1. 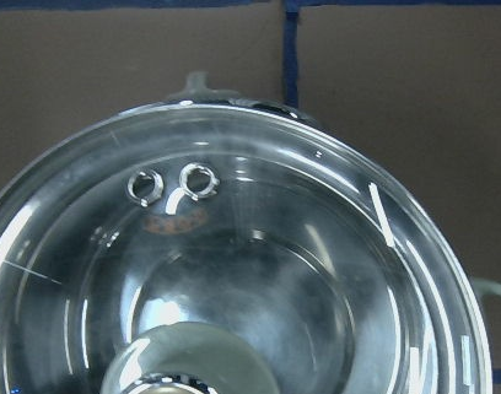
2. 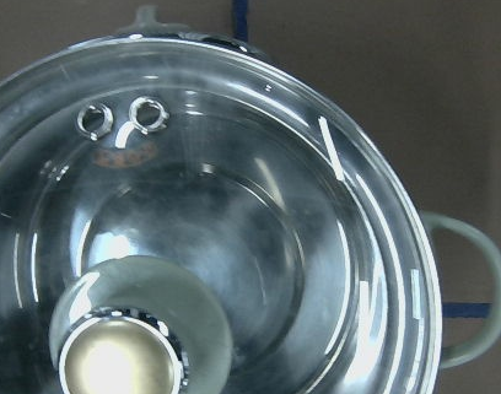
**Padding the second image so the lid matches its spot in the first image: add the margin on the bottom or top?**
Top.

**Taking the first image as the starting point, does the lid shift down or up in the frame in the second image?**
Up.

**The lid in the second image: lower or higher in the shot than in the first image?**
Higher.

